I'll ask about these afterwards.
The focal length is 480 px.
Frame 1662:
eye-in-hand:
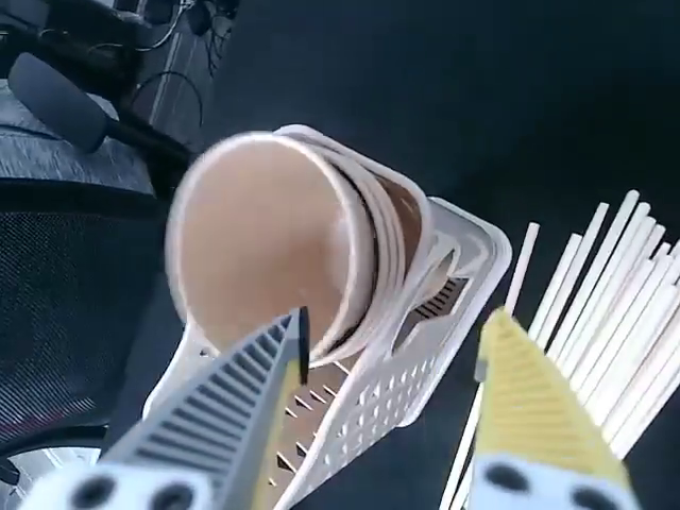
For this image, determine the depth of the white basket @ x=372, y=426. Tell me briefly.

Estimated at 23.1 cm.

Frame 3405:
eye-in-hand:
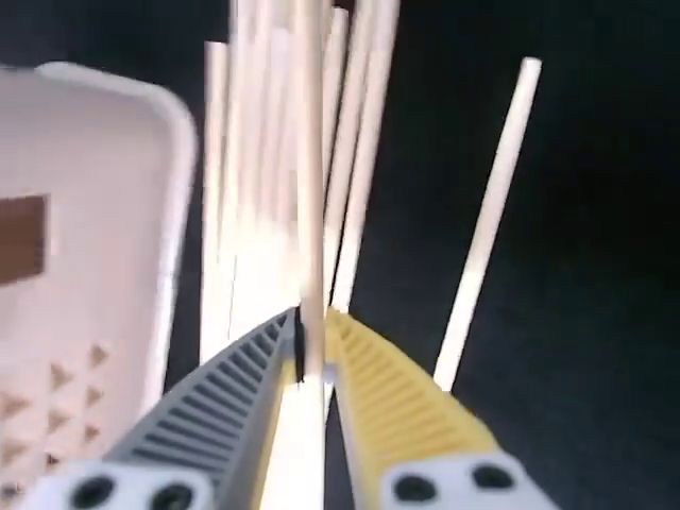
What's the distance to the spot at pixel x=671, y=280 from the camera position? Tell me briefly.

The depth is 13.4 cm.

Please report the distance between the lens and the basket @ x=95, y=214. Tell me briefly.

It's 13.5 cm away.

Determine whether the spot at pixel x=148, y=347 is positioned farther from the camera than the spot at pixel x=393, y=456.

Yes

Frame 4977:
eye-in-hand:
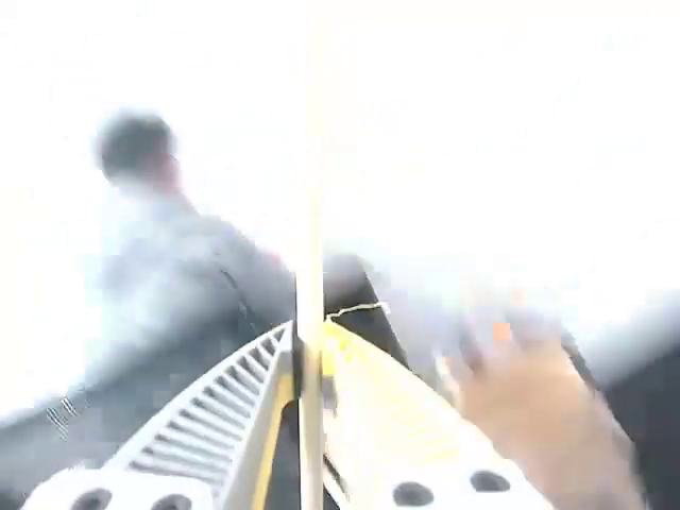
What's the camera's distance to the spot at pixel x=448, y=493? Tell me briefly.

Its depth is about 7.1 cm.

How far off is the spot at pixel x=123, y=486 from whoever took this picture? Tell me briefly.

It's about 7.0 cm away.

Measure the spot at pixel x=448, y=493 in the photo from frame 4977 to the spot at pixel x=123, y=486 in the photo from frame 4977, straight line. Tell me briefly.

It comes to 4.7 cm.

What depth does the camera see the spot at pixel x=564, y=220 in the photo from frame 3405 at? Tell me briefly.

The depth is 13.9 cm.

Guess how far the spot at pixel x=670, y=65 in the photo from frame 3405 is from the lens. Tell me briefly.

The depth is 12.4 cm.

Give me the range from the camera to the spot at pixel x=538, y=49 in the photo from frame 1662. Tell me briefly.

Maybe 28.7 cm.

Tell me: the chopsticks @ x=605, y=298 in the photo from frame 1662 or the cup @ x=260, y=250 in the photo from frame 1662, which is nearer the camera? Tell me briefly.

That's the cup.

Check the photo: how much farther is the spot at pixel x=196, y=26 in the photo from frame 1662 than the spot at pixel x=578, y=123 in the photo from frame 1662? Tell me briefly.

The spot at pixel x=196, y=26 in the photo from frame 1662 sits 94.2 cm further back.

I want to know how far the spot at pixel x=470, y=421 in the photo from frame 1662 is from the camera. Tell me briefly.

About 28.9 cm from the camera.

